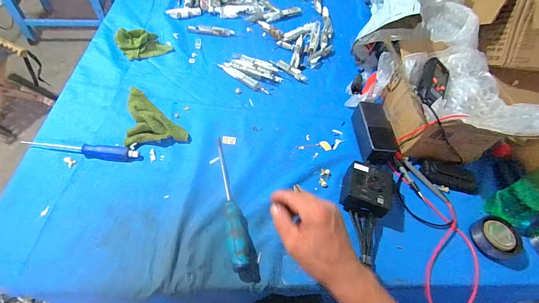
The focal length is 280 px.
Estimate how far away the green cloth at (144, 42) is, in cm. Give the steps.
Edges: (115, 43), (172, 46)
True span parallel to the image plane ≈ 13.1 cm
Span in the image = sqrt((172 - 115)^2 + (46 - 43)^2) = 57 px
Distance from the camera = focal length * true span / span in the image = 280 * 13.1 / 57 = 64.4 cm
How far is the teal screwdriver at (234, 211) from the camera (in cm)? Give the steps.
Edges: (221, 141), (236, 267)
True span parallel to the image plane ≈ 20.9 cm
Span in the image = sqrt((236 - 221)^2 + (267 - 141)^2) = 127 px
Distance from the camera = focal length * true span / span in the image = 280 * 20.9 / 127 = 46.1 cm
